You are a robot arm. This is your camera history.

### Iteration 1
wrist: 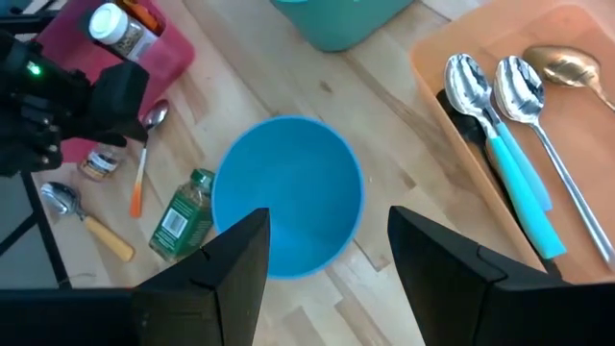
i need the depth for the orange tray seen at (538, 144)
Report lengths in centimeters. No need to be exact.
Approx. 29 centimetres
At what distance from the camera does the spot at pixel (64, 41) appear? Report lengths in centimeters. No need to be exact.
Approx. 48 centimetres
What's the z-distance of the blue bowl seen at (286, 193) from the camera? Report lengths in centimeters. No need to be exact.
Approx. 35 centimetres
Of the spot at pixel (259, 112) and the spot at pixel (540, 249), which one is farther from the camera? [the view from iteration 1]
The spot at pixel (259, 112)

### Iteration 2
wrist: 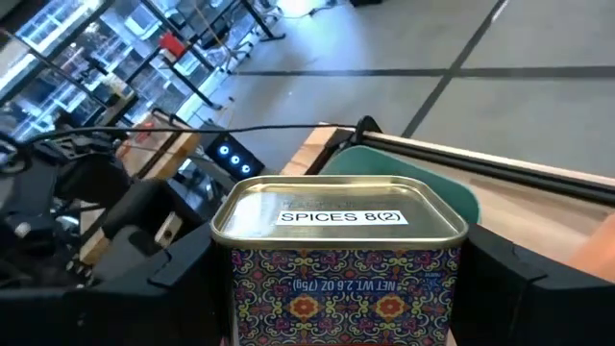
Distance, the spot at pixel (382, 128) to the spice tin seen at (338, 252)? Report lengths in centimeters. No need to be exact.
Approx. 204 centimetres
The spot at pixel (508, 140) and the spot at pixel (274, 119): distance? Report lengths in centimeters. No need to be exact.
Approx. 206 centimetres
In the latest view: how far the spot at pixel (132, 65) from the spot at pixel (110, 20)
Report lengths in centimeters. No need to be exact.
Approx. 56 centimetres
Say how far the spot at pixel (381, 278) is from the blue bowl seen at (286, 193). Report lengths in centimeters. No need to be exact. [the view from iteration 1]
Approx. 13 centimetres
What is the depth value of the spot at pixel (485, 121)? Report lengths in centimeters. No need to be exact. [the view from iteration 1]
Approx. 29 centimetres
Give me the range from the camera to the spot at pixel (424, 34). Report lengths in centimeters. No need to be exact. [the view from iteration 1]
Approx. 34 centimetres
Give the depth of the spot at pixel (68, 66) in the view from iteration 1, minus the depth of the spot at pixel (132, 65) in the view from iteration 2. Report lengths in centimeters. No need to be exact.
-355 centimetres
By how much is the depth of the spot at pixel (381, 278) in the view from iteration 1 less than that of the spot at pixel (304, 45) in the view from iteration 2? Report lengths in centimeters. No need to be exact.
344 centimetres
